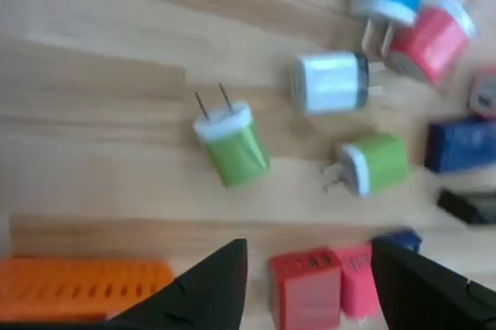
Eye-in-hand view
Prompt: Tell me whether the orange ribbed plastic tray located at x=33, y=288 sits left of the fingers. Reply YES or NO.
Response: YES.

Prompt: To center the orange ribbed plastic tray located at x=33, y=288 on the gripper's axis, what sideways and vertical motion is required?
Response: 12.8 cm left, 4.2 cm down.

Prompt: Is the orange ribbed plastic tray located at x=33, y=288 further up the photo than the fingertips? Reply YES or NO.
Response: NO.

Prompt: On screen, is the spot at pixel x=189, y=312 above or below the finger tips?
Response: Below.

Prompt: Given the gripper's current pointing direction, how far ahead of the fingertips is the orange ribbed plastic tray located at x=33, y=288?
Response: Roughly 3.7 cm.

